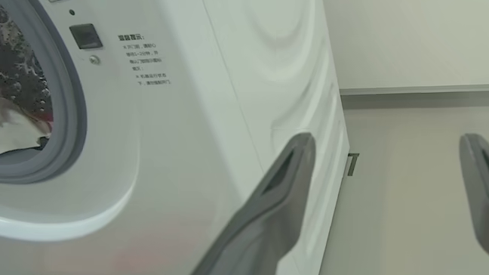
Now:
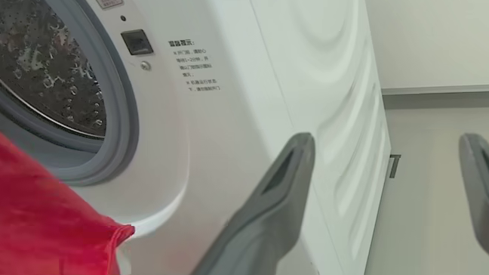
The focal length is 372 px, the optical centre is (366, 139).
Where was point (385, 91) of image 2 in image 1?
[343, 91]
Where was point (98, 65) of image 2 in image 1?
[44, 59]
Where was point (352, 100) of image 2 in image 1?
[309, 99]
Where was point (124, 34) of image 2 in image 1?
[72, 28]
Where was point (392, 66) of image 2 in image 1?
[347, 66]
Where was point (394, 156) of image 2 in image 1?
[352, 155]
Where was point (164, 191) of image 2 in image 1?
[113, 188]
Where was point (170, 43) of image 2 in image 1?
[120, 37]
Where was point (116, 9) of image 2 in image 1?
[65, 3]
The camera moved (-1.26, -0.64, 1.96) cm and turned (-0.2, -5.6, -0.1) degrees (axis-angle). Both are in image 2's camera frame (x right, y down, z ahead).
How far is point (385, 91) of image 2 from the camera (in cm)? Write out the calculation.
Same point in image 1: (343, 91)
Lens distortion: small
With the camera's turn undone = (343, 91) rotated by (0.2, 5.6, 0.1) degrees = (379, 90)
Disparity in x = 379 - 385 = -6 px, too small to triangulate
Depth: about 108.3 cm
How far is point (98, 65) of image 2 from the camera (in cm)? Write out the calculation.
Same point in image 1: (44, 59)
Lens distortion: small
With the camera's turn undone = (44, 59) rotated by (0.2, 5.6, 0.1) degrees = (103, 63)
Disparity in x = 103 - 98 = 5 px, too small to triangulate
Depth: about 35.2 cm
